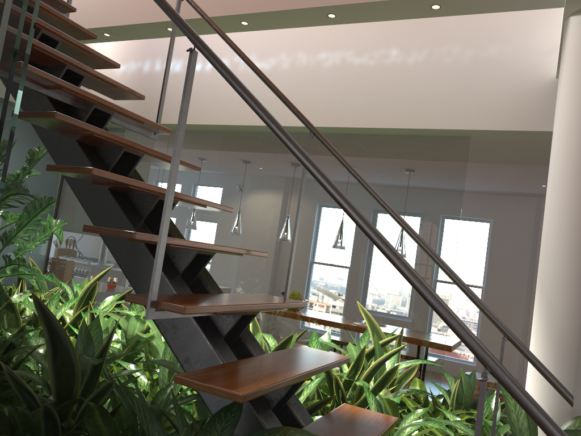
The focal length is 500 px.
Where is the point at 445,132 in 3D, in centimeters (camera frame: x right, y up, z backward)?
(98, 54, -318)

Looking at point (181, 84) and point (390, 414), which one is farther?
point (181, 84)

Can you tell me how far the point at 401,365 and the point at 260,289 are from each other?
1.32 m

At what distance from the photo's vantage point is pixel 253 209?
149 inches

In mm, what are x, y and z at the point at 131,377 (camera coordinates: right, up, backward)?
(-846, -849, -2684)

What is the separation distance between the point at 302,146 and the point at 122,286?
1936mm

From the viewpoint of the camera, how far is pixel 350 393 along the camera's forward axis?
263 cm

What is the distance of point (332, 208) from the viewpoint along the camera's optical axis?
3.51m

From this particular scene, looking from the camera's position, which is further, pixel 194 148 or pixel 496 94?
pixel 194 148

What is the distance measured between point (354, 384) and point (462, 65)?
2014 millimetres

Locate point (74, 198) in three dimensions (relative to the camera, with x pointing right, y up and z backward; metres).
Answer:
(-1.98, 0.17, -4.60)

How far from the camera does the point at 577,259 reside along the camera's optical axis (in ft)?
6.55

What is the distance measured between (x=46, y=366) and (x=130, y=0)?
241 cm

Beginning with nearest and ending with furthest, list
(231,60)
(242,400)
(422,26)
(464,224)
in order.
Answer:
(242,400) < (422,26) < (231,60) < (464,224)

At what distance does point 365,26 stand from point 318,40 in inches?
13.5

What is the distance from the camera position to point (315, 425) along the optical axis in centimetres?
152

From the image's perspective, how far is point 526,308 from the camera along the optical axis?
277 inches

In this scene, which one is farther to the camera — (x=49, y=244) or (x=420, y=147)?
(x=49, y=244)

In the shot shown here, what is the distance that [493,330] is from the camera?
7.16 meters

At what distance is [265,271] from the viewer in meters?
3.67

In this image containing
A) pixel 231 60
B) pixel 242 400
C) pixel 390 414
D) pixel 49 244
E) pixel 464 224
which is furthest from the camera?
pixel 464 224

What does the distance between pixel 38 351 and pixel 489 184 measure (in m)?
5.06

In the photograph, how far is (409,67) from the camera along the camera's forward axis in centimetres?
326
